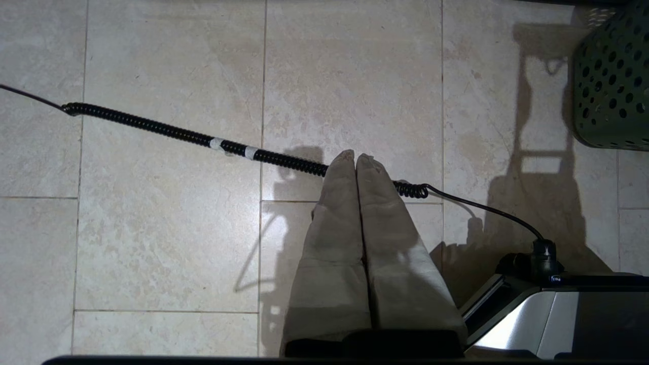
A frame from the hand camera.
Query: Tell me the distance from the viewpoint to the surface at 19,107. In cm, please.
Result: Somewhere near 60.5cm.
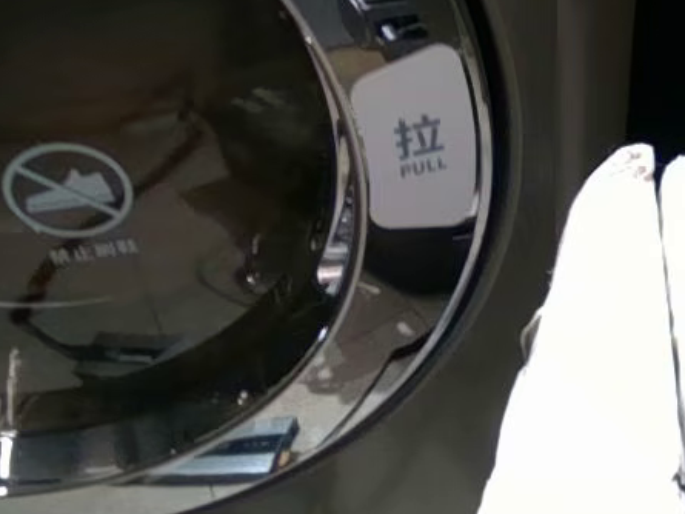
Query: Tell me the distance from the viewpoint to the surface at 408,83. In cm, please.
Result: Somewhere near 43.2cm.
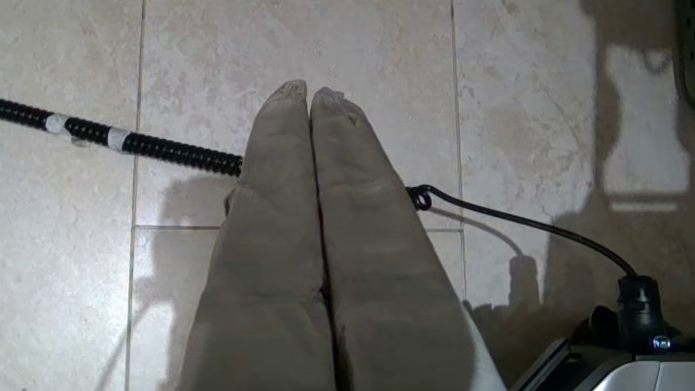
Query: Tell me the distance from the viewpoint to the surface at 142,254. In cm, please.
Result: Somewhere near 62.0cm.
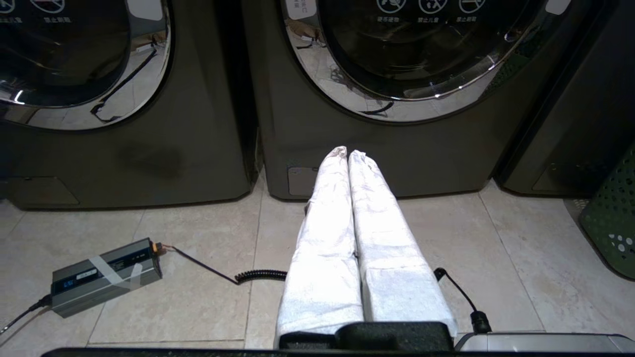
Query: Tell me the distance from the viewpoint to the surface at 618,105. In cm, please.
Result: Somewhere near 73.4cm.
